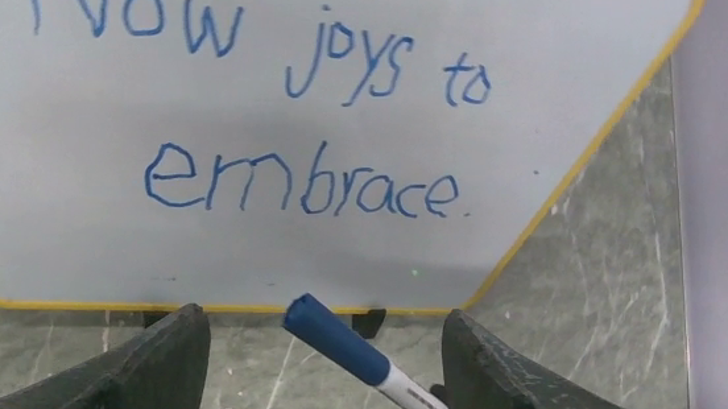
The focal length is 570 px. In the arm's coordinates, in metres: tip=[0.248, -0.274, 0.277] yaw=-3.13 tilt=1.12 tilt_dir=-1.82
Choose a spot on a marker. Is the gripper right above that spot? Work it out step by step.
Marker: at (314, 325)
Going straight down, the gripper lands at: (307, 321)
Error right in the image ≈ 0.002 m
Error up in the image ≈ -0.001 m
Image right, in the arm's axes = (cos(yaw), sin(yaw)) = (cos(-3.13), sin(-3.13)) = (-1.000, -0.012)
Image up, in the arm's axes = (-sin(yaw), cos(yaw)) = (0.012, -1.000)
Move = error right * image right + error up * image up = 0.002 * (-1.000, -0.012) + (-0.001) * (0.012, -1.000) = (-0.002, 0.001) m
Goal = tip + move = (0.248, -0.274) + (-0.002, 0.001) = (0.246, -0.273) m
Length of the move = sqrt((-0.002)^2 + 0.001^2) = 0.002 m
Lined up (within 0.02 m)? 0.002 < 0.02, so yes
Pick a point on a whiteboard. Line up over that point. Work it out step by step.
Whiteboard: at (268, 116)
Going straight down, the gripper lands at: (307, 321)
Error right in the image ≈ 0.024 m, after correcting for the viewing angle (in raw pixels, the point is left of the landing spot)
Error up in the image ≈ 0.104 m
Image right, in the arm's axes = (cos(yaw), sin(yaw)) = (cos(-3.13), sin(-3.13)) = (-1.000, -0.012)
Image up, in the arm's axes = (-sin(yaw), cos(yaw)) = (0.012, -1.000)
Move = error right * image right + error up * image up = 0.024 * (-1.000, -0.012) + 0.104 * (0.012, -1.000) = (-0.023, -0.104) m
Goal = tip + move = (0.248, -0.274) + (-0.023, -0.104) = (0.225, -0.378) m
Length of the move = sqrt((-0.023)^2 + (-0.104)^2) = 0.107 m
Lined up already (within 0.02 m)? 0.107 >= 0.02, so no
